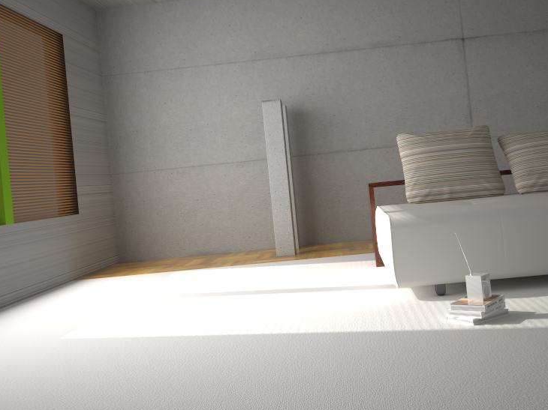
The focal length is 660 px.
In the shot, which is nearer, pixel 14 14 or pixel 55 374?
pixel 55 374

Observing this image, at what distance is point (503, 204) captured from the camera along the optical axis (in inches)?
165

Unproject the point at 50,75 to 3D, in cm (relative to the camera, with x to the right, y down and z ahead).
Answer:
(-231, -135, 699)

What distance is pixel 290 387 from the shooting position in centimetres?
264

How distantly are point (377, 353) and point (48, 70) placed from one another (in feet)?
18.5

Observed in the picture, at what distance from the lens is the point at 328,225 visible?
8055mm

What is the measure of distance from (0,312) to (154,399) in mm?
3163

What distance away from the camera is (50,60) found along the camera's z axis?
738 centimetres

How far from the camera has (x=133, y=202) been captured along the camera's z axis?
8.29 meters

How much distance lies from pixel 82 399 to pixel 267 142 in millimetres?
4622

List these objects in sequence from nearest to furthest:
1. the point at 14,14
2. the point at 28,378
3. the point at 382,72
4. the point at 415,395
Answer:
the point at 415,395, the point at 28,378, the point at 14,14, the point at 382,72

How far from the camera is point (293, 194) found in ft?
25.4

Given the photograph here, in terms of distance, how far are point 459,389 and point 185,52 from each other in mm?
6539

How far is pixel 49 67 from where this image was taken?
289 inches

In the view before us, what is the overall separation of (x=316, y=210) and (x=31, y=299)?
136 inches

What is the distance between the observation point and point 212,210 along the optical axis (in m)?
8.19

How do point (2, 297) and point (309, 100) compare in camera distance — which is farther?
point (309, 100)

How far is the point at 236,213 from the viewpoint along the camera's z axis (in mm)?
8167

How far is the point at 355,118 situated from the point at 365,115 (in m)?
0.13

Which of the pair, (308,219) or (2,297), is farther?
(308,219)

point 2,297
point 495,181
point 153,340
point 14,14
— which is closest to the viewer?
point 153,340

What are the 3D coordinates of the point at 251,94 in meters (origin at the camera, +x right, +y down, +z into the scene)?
(-0.27, -1.35, 8.08)

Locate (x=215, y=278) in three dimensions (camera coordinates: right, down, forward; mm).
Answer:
(-513, 650, 5990)
